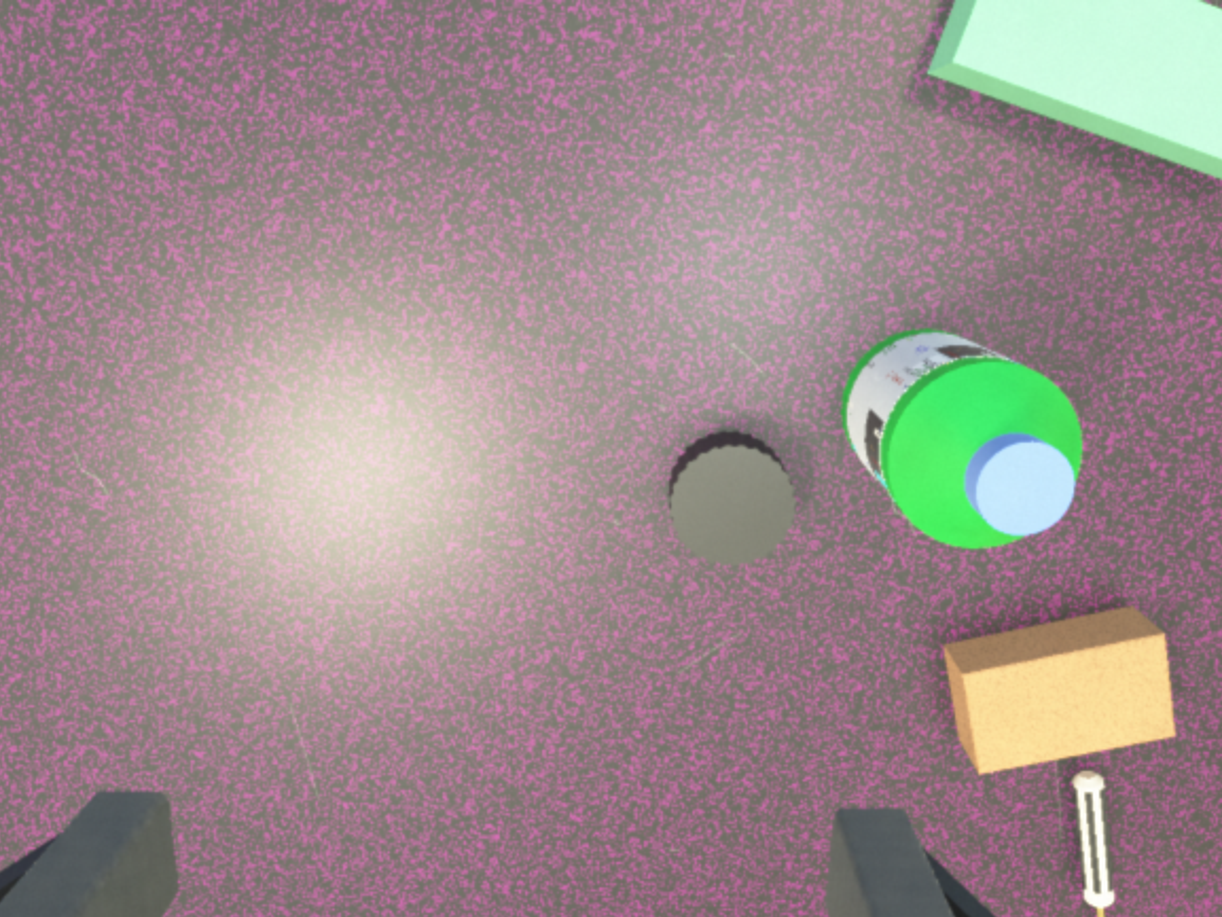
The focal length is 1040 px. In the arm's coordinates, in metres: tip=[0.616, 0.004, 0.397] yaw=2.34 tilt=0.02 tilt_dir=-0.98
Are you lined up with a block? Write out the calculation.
Block: at (1146, 75)
Where the gripper would land: (617, 340)
Gap right in the image: about 0.191 m
Gap up in the image: about 0.106 m
Image right, in the arm's axes = (cos(yaw), sin(yaw)) = (cos(2.34), sin(2.34)) = (-0.696, 0.718)
Image up, in the arm's axes = (-sin(yaw), cos(yaw)) = (-0.718, -0.696)
Move = gap right * image right + gap up * image up = 0.191 * (-0.696, 0.718) + 0.106 * (-0.718, -0.696) = (-0.209, 0.063) m
Target = tip + move = (0.616, 0.004) + (-0.209, 0.063) = (0.407, 0.067) m
Length of the move = sqrt((-0.209)^2 + 0.063^2) = 0.218 m
Lined up (within 0.02 m)? 0.218 >= 0.02, so no
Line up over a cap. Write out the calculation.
Cap: at (731, 498)
Where the gripper would land: (617, 340)
Gap right in the image: about 0.050 m
Gap up in the image: about -0.061 m
Image right, in the arm's axes = (cos(yaw), sin(yaw)) = (cos(2.34), sin(2.34)) = (-0.696, 0.718)
Image up, in the arm's axes = (-sin(yaw), cos(yaw)) = (-0.718, -0.696)
Move = gap right * image right + gap up * image up = 0.050 * (-0.696, 0.718) + (-0.061) * (-0.718, -0.696) = (0.009, 0.078) m
Target = tip + move = (0.616, 0.004) + (0.009, 0.078) = (0.625, 0.082) m
Length of the move = sqrt(0.009^2 + 0.078^2) = 0.079 m
Lined up already (within 0.02 m)? 0.079 >= 0.02, so no
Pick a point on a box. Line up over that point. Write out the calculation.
Box: at (1059, 689)
Where the gripper would land: (617, 340)
Gap right in the image: about 0.196 m
Gap up in the image: about -0.141 m
Image right, in the arm's axes = (cos(yaw), sin(yaw)) = (cos(2.34), sin(2.34)) = (-0.696, 0.718)
Image up, in the arm's axes = (-sin(yaw), cos(yaw)) = (-0.718, -0.696)
Move = gap right * image right + gap up * image up = 0.196 * (-0.696, 0.718) + (-0.141) * (-0.718, -0.696) = (-0.035, 0.239) m
Target = tip + move = (0.616, 0.004) + (-0.035, 0.239) = (0.581, 0.243) m
Length of the move = sqrt((-0.035)^2 + 0.239^2) = 0.242 m
Lined up already (within 0.02 m)? 0.242 >= 0.02, so no
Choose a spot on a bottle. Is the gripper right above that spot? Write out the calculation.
Bottle: at (962, 437)
Where the gripper would land: (617, 340)
Gap right in the image: about 0.116 m
Gap up in the image: about -0.014 m
Image right, in the arm's axes = (cos(yaw), sin(yaw)) = (cos(2.34), sin(2.34)) = (-0.696, 0.718)
Image up, in the arm's axes = (-sin(yaw), cos(yaw)) = (-0.718, -0.696)
Move = gap right * image right + gap up * image up = 0.116 * (-0.696, 0.718) + (-0.014) * (-0.718, -0.696) = (-0.071, 0.093) m
Target = tip + move = (0.616, 0.004) + (-0.071, 0.093) = (0.545, 0.097) m
Length of the move = sqrt((-0.071)^2 + 0.093^2) = 0.117 m
Lined up (within 0.02 m)? 0.117 >= 0.02, so no
